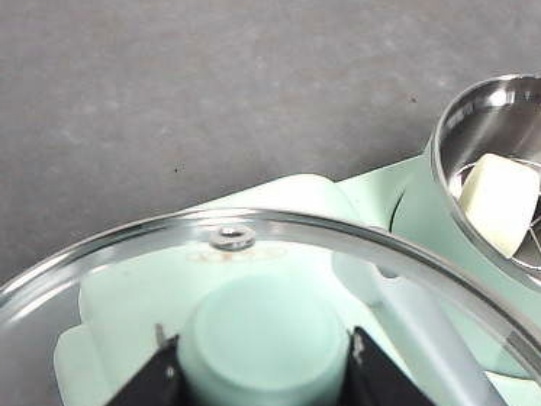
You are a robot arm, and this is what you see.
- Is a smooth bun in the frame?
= yes
